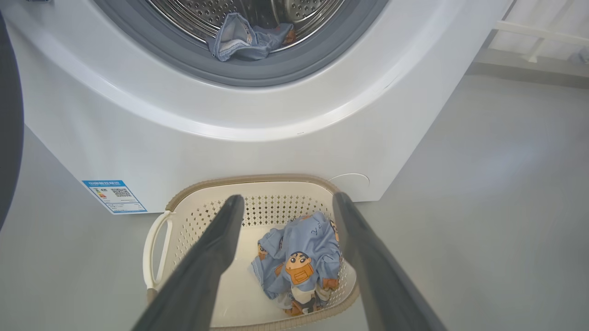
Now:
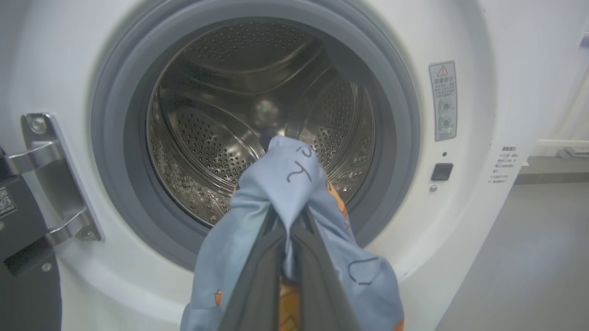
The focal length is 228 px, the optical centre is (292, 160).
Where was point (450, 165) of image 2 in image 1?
out of view
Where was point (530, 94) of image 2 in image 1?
out of view
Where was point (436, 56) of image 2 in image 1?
out of view
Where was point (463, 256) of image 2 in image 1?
[451, 72]
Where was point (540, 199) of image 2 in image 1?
[535, 95]
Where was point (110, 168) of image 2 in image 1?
out of view
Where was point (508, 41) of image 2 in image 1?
out of view
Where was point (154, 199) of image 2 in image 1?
out of view
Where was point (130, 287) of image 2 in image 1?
[94, 70]
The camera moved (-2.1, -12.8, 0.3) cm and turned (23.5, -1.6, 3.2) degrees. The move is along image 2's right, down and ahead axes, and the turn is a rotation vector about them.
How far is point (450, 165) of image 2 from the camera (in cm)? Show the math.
Same point in image 1: out of view, so can't triangulate
Estimated depth ≈ 24.3 cm
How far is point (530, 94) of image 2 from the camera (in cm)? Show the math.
Same point in image 1: out of view, so can't triangulate
Estimated depth ≈ 20.3 cm
